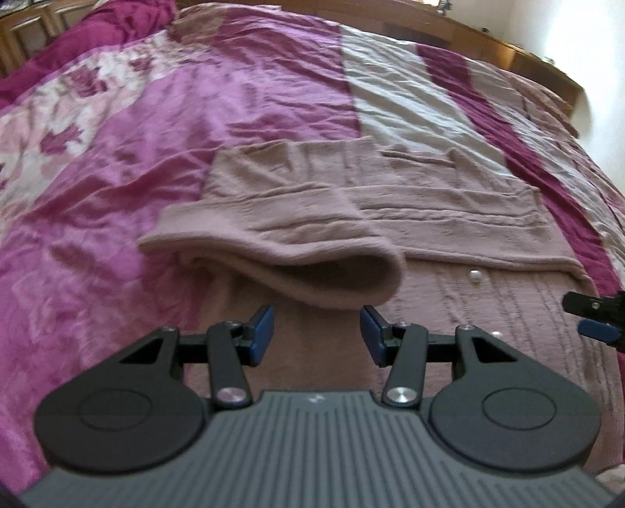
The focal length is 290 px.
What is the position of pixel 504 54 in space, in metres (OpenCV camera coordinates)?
(1.534, -1.523, 1.647)

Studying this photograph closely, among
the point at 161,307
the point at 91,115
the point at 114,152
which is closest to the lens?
the point at 161,307

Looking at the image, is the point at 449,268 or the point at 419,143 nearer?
the point at 449,268

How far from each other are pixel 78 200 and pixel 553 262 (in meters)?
0.572

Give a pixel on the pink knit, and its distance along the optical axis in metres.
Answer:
[449, 203], 0.319 metres

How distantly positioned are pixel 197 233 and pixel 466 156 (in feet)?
1.314

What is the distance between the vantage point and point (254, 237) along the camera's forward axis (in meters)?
0.205

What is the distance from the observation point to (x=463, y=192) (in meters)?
0.331

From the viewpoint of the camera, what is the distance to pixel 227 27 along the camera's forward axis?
2.504 feet

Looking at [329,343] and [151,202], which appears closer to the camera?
[329,343]

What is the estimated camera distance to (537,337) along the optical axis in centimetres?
21.0

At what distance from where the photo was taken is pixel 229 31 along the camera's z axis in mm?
748

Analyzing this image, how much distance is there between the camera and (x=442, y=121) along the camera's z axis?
0.521 m

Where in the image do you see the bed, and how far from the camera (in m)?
[254, 117], 0.408 m

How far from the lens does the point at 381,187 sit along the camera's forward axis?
320mm

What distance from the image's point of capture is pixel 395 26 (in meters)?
1.760

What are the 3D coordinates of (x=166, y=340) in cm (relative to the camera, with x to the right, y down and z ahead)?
(-4.8, 3.2, 8.1)

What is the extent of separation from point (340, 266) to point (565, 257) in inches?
12.39

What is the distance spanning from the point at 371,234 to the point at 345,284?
4.4 centimetres
